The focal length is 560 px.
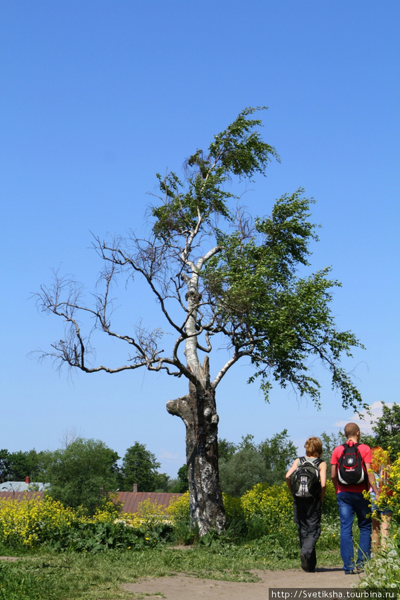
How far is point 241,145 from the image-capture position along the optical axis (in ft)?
61.0

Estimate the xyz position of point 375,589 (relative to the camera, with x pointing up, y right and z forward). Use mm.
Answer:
(-2559, 1550, 4977)

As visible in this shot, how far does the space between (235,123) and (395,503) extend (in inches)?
580

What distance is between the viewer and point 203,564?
333 inches

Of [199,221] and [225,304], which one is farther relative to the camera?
[199,221]

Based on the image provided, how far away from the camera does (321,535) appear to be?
11508mm

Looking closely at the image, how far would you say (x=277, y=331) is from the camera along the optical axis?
14.0 m

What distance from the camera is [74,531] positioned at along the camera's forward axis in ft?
33.6

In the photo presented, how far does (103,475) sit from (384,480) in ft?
175

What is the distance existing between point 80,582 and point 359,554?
378 cm

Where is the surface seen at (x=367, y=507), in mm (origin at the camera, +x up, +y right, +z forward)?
(-2575, 2078, 6992)

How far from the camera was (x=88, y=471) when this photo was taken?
180ft

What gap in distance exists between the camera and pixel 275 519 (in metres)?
13.3

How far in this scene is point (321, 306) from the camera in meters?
14.6

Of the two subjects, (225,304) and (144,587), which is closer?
(144,587)

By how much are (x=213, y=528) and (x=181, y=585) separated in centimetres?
577

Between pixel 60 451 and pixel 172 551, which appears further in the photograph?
pixel 60 451

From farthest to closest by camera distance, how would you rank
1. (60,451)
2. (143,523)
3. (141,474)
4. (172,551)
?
(141,474), (60,451), (143,523), (172,551)

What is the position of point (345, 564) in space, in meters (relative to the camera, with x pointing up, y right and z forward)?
(-3.33, 1.84, 7.09)

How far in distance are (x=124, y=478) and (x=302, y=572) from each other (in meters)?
74.7

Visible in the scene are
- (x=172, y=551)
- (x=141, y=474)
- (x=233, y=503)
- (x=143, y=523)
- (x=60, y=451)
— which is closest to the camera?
(x=172, y=551)

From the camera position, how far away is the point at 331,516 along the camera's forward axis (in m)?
14.8

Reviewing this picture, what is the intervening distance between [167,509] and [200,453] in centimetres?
269
